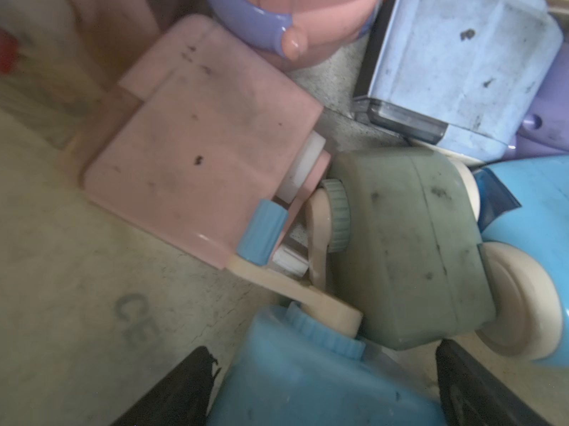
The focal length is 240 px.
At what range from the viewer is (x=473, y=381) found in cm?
6.7

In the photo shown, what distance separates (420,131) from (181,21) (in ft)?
0.32

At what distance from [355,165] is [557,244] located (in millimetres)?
80

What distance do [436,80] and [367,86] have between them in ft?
0.08

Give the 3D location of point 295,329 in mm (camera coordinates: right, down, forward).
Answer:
(4, 36, 77)

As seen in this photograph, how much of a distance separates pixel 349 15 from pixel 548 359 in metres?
0.14

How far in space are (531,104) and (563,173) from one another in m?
0.03

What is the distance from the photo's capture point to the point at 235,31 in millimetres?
88

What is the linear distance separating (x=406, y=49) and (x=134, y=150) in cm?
10.1

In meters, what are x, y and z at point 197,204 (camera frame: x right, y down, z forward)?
(-0.027, -0.002, 0.078)

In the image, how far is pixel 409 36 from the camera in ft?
0.29

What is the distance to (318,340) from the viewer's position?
75mm

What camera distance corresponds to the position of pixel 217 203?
0.261 feet

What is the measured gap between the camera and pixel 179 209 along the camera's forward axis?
77mm

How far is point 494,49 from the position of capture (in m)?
0.09

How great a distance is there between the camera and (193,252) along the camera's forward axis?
0.254ft

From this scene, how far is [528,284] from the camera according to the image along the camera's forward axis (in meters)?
0.08

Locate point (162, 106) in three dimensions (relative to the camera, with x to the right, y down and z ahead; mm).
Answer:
(-39, -32, 80)
